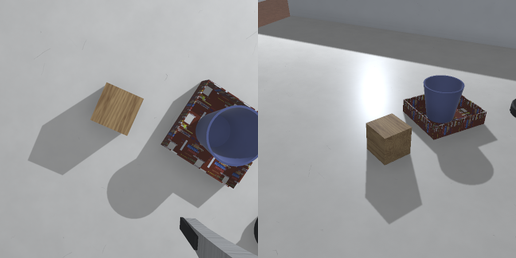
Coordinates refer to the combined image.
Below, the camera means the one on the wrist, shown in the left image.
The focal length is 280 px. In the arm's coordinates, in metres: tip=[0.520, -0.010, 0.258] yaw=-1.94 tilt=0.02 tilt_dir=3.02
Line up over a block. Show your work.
Block: pixel (116, 109)
Spot straight below the gripper: (91, 137)
Offset right in the picture ≈ 0.036 m
Offset up in the picture ≈ 0.049 m
Picture right, in the arm's axes = (cos(yaw), sin(yaw)) = (cos(-1.94), sin(-1.94)) = (-0.361, -0.933)
Picture up, in the arm's axes = (-sin(yaw), cos(yaw)) = (0.933, -0.361)
Move = offset right × picture right + offset up × picture up = 0.036 × (-0.361, -0.933) + 0.049 × (0.933, -0.361) = (0.033, -0.051) m
Goal = tip + move = (0.520, -0.010) + (0.033, -0.051) = (0.553, -0.061) m
Distance to move = √(0.033² + (-0.051)²) = 0.061 m
Lined up before moving (within 0.02 m)? 0.061 ≥ 0.02, so no
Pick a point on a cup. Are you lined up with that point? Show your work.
Cup: pixel (233, 134)
Spot straight below the gripper: (91, 137)
Offset right in the picture ≈ 0.229 m
Offset up in the picture ≈ 0.016 m
Picture right, in the arm's axes = (cos(yaw), sin(yaw)) = (cos(-1.94), sin(-1.94)) = (-0.361, -0.933)
Picture up, in the arm's axes = (-sin(yaw), cos(yaw)) = (0.933, -0.361)
Move = offset right × picture right + offset up × picture up = 0.229 × (-0.361, -0.933) + 0.016 × (0.933, -0.361) = (-0.068, -0.219) m
Goal = tip + move = (0.520, -0.010) + (-0.068, -0.219) = (0.452, -0.229) m
Distance to move = √((-0.068)² + (-0.219)²) = 0.229 m
Lined up (within 0.02 m)? 0.229 ≥ 0.02, so no
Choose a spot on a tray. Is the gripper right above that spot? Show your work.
Tray: pixel (189, 139)
Spot straight below the gripper: (91, 137)
Offset right in the picture ≈ 0.163 m
Offset up in the picture ≈ 0.004 m
Picture right, in the arm's axes = (cos(yaw), sin(yaw)) = (cos(-1.94), sin(-1.94)) = (-0.361, -0.933)
Picture up, in the arm's axes = (-sin(yaw), cos(yaw)) = (0.933, -0.361)
Move = offset right × picture right + offset up × picture up = 0.163 × (-0.361, -0.933) + 0.004 × (0.933, -0.361) = (-0.055, -0.154) m
Goal = tip + move = (0.520, -0.010) + (-0.055, -0.154) = (0.465, -0.164) m
Distance to move = √((-0.055)² + (-0.154)²) = 0.164 m
Lined up (within 0.02 m)? 0.164 ≥ 0.02, so no
